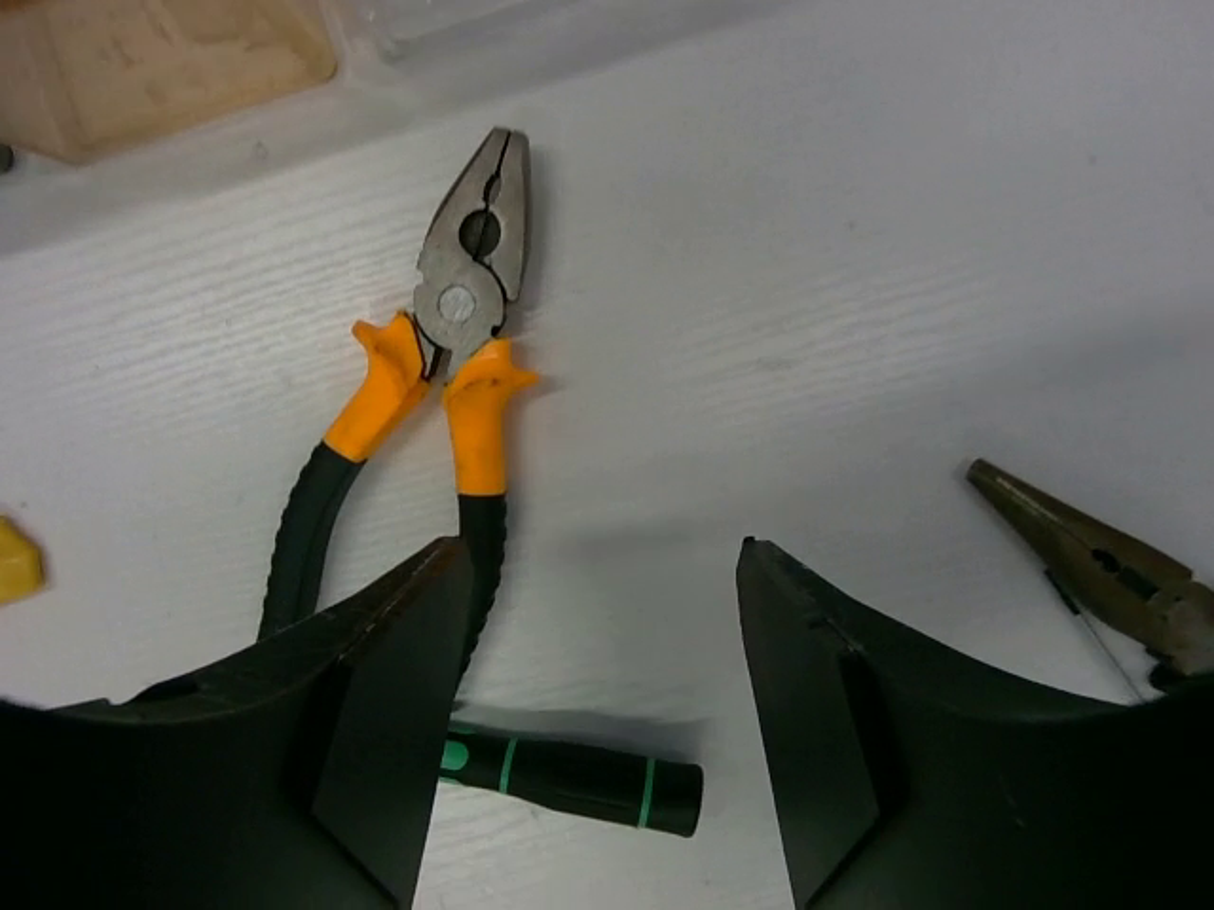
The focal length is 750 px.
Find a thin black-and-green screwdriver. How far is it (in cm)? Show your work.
Pixel: (571, 778)
Opposite edges: (566, 812), (579, 743)
Size in pixels = √((579 − 566)² + (812 − 743)²) = 70 px
True size ≈ 1.6 cm
Depth = focal length × true size / size in pixels = 750 × 1.6 / 70 = 17.1 cm
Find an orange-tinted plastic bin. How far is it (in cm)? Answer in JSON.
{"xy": [154, 65], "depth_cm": 18.1}
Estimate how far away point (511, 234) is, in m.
0.173
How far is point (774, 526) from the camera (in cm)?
18.7
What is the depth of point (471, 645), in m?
0.187
